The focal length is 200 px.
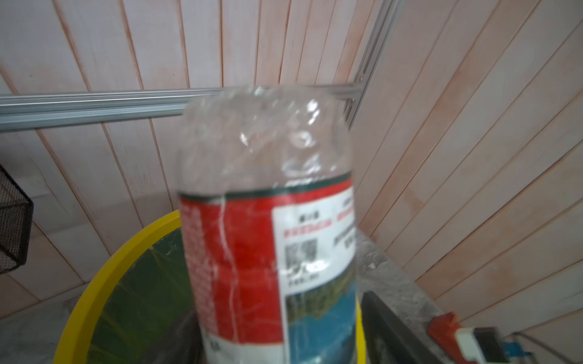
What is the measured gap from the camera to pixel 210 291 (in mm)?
61

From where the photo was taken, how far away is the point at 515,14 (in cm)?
38.4

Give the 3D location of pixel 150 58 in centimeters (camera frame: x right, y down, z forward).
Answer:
(-21.5, -19.4, 32.6)

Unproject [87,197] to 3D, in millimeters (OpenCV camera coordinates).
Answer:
(-373, 16, 384)

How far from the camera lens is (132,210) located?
0.45m

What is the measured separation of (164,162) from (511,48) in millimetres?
727

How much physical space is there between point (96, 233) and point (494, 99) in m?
0.88

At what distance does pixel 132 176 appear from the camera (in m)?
0.41

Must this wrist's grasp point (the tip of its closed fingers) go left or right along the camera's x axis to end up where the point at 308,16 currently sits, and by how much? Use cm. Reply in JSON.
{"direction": "right", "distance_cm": 5.0}

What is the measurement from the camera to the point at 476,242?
522mm

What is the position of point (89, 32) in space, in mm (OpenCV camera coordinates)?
(-262, -196, 273)

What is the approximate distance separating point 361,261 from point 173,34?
0.68 meters

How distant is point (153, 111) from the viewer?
0.33 metres

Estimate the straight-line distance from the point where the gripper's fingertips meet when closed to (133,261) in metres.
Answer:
0.22

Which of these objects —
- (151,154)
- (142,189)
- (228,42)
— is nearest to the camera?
(228,42)

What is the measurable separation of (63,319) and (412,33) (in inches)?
38.40

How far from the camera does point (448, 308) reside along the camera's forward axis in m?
0.62

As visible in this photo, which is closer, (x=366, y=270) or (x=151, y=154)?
(x=151, y=154)

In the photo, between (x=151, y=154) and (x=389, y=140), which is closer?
(x=151, y=154)

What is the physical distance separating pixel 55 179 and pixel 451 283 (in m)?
0.94

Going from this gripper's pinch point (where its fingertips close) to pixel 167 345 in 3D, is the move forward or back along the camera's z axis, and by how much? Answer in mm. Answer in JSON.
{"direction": "back", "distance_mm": 29}

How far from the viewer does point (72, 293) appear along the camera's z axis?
1.448 ft

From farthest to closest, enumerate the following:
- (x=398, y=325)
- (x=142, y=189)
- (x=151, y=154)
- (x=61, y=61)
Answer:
(x=142, y=189) > (x=151, y=154) > (x=61, y=61) > (x=398, y=325)

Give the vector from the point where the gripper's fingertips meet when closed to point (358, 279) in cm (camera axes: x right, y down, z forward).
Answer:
(21.2, 19.7, 49.6)

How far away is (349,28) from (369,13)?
2.65 inches

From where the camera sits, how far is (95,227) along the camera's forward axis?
0.42 m

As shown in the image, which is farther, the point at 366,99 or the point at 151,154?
the point at 366,99
